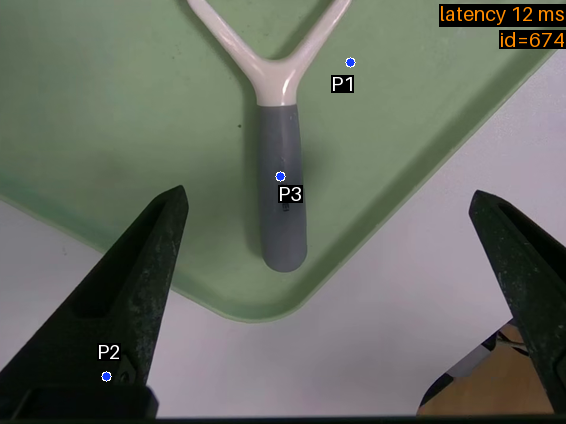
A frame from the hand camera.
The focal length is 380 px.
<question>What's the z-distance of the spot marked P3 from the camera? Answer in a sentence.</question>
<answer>The camera sees the spot marked P3 at a depth of 168 millimetres.</answer>
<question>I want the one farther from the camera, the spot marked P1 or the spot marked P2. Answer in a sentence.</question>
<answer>Comparing the spot marked P1 with the spot marked P2, the object at greater depth is the spot marked P1.</answer>
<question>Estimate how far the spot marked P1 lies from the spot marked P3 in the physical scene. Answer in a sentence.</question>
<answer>The vector from the spot marked P3 to the spot marked P1 has a length of 60 millimetres.</answer>
